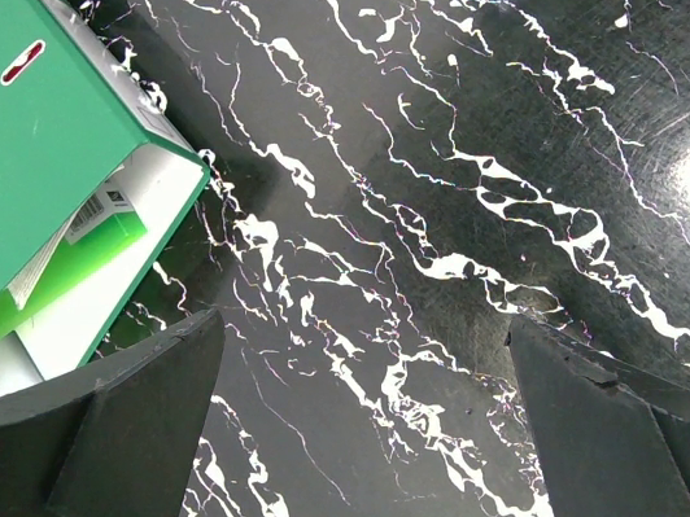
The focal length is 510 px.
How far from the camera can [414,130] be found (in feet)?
1.006

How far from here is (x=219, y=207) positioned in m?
0.383

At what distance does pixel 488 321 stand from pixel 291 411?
156mm

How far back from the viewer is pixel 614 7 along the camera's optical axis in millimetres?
251

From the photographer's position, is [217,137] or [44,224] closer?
[44,224]

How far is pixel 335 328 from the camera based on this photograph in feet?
1.107

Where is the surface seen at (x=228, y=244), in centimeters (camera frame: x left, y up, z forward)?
(8.6, 1.1, 38.0)

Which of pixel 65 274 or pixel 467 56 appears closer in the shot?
pixel 467 56

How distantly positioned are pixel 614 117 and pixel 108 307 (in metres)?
0.404

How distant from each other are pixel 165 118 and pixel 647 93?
0.329 meters

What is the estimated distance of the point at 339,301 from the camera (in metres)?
0.336

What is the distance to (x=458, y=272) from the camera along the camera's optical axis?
296mm

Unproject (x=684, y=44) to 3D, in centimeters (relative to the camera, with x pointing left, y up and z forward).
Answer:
(-16.7, 10.5, 23.7)

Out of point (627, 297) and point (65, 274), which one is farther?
point (65, 274)

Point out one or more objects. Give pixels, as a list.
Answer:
- green ring binder [34,136]

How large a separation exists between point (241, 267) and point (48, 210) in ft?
0.418

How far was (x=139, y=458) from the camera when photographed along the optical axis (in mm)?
100

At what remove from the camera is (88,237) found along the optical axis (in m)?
0.403
